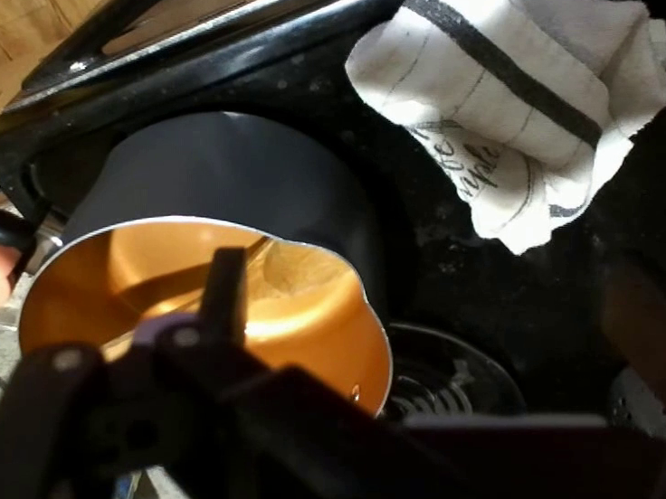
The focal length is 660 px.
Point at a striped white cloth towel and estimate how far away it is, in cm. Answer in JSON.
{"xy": [521, 120], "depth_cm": 37.3}
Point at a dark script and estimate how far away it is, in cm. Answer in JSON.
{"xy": [473, 158], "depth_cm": 41.4}
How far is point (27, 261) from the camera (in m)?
0.368
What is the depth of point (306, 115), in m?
0.448
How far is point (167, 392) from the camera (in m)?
0.112
